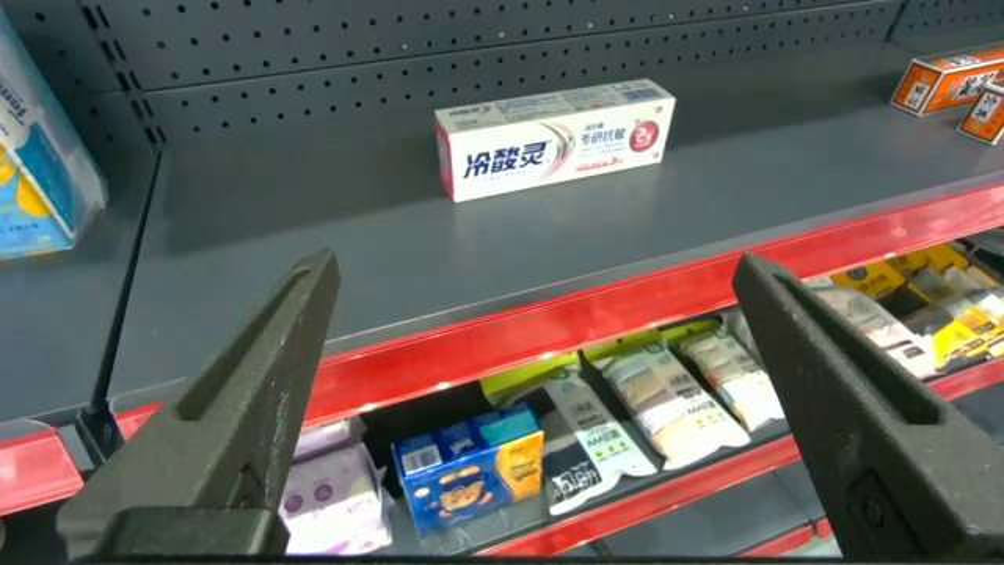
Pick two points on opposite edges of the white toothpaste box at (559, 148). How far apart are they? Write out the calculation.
True size ≈ 7.1 cm
Edges: (551, 93), (564, 182)
Size in pixels = sqrt((564 - 551)^2 + (182 - 93)^2) = 90 px
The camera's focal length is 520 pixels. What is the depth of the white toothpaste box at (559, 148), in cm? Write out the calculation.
Depth = focal length * true size / size in pixels = 520 * 7.1 / 90 = 41.0 cm
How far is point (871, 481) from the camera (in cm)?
8.1
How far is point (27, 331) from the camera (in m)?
0.329
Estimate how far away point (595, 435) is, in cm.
68.8
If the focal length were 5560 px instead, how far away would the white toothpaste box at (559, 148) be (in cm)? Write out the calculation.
Depth = focal length * true size / size in pixels = 5560 * 7.1 / 90 = 438.6 cm
